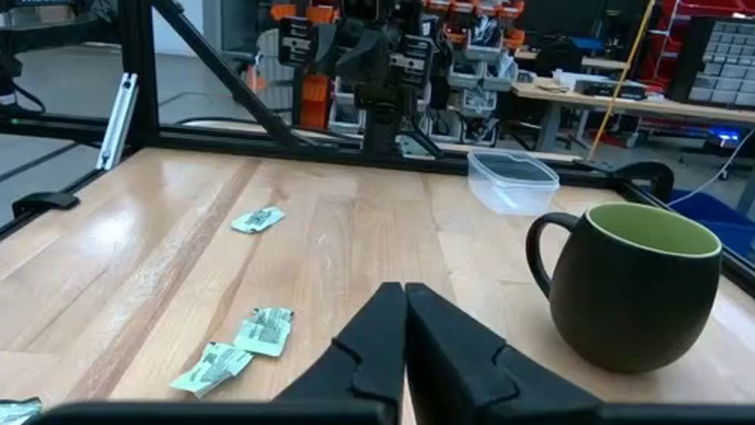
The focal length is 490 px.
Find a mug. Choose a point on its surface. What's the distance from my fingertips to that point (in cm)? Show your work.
Where the fingertips would meet: at (400, 301), depth: about 10.9 cm
Mug: at (630, 288), depth: about 31.3 cm
Forward = object depth - fingertip depth = 31.3 - 10.9 = 20.4 cm
Right of the fingertips: about 16.8 cm
Down from the fingertips: about 2.7 cm
Total distance = sqrt(forward^2 + right^2 + down^2) = sqrt(20.4^2 + 16.8^2 + 2.7^2) = 26.6 cm
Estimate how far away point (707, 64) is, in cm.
217.8
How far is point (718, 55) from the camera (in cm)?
215.7
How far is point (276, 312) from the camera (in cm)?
38.0
